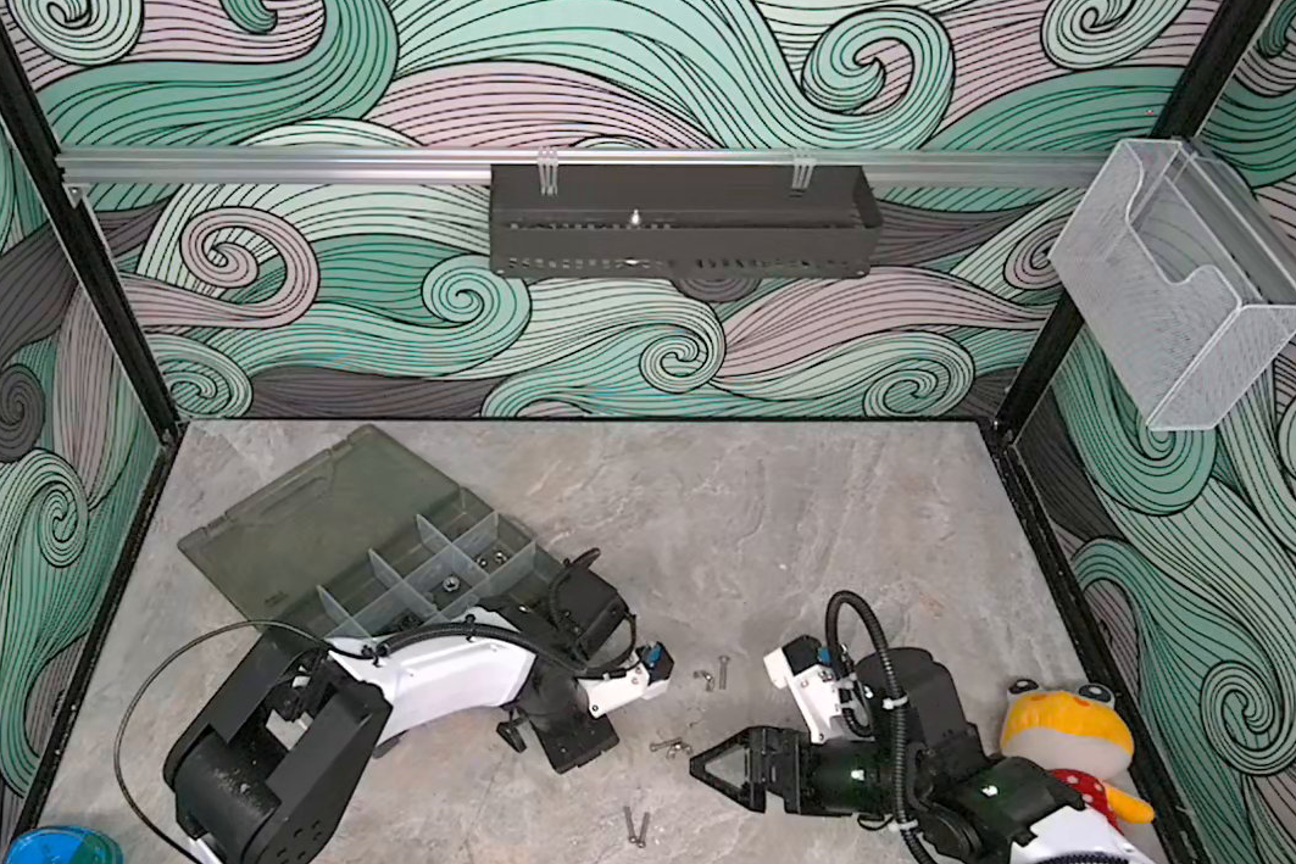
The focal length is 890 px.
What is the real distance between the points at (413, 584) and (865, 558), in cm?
55.3
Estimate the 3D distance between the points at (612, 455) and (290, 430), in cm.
44.5
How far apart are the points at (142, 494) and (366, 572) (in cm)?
39.0
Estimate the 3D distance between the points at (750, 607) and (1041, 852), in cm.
50.8
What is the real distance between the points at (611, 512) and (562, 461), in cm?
10.9
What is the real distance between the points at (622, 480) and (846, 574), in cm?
30.6
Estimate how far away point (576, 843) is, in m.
0.87
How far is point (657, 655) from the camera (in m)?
0.84
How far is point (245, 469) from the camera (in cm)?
118.7
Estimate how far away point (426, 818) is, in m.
0.88
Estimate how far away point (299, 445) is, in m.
1.22
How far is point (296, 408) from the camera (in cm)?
126.8
